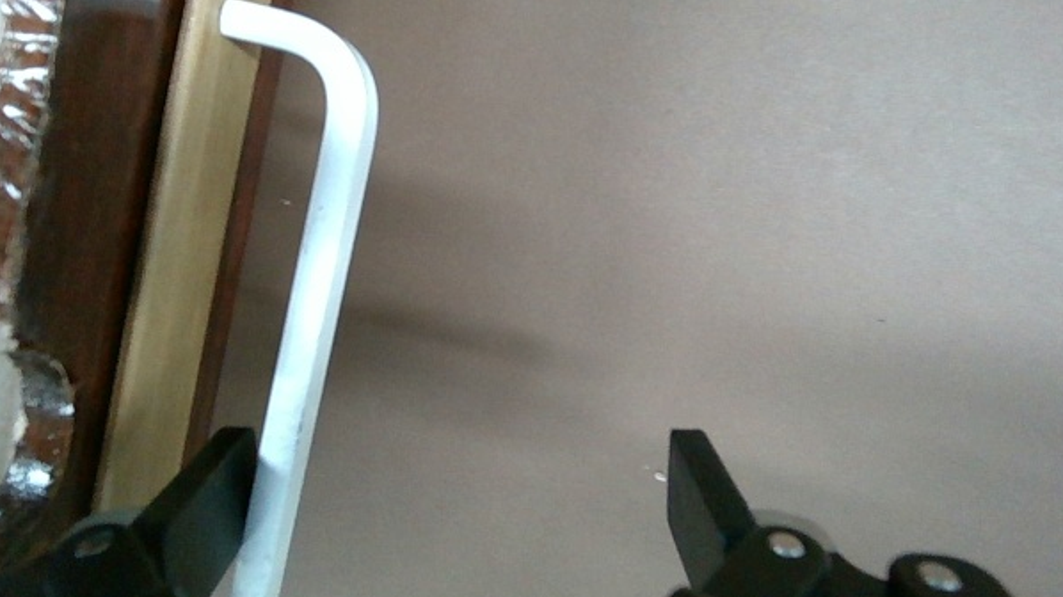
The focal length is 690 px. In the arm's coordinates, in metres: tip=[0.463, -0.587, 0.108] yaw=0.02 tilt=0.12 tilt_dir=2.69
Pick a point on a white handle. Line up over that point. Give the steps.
White handle: at (244, 20)
Spot straight below the gripper: (515, 345)
Error right in the picture ≈ -0.036 m
Error up in the picture ≈ 0.101 m
Picture right, in the arm's axes = (cos(yaw), sin(yaw)) = (cos(0.02), sin(0.02)) = (1.000, 0.020)
Picture up, in the arm's axes = (-sin(yaw), cos(yaw)) = (-0.020, 1.000)
Move = error right × picture right + error up × picture up = -0.036 × (1.000, 0.020) + 0.101 × (-0.020, 1.000) = (-0.038, 0.100) m
New position = tip + move = (0.463, -0.587) + (-0.038, 0.100) = (0.425, -0.487) m
Length of the move = √((-0.038)² + 0.100²) = 0.107 m
Lined up to begin with (within 0.02 m)? 0.107 ≥ 0.02, so no
